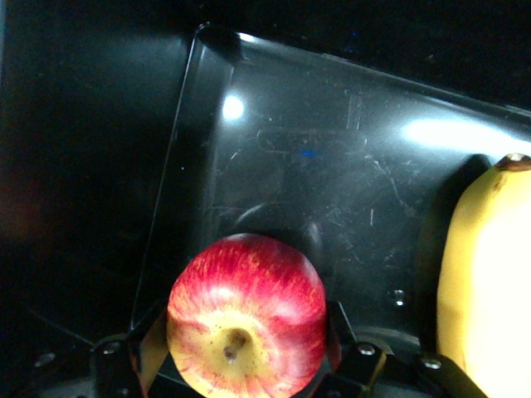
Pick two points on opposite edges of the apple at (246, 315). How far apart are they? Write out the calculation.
Actual size: about 6.6 cm
Opposite edges: (168, 315), (326, 315)
Size in pixels = 326 - 168 = 158 px
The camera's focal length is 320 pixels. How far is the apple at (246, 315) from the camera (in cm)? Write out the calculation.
Depth = focal length * actual size / size in pixels = 320 * 6.6 / 158 = 13.4 cm
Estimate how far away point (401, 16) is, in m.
0.11
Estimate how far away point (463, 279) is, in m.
0.14
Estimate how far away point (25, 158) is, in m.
0.10
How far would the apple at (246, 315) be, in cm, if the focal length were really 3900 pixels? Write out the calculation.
Depth = focal length * actual size / size in pixels = 3900 * 6.6 / 158 = 162.9 cm
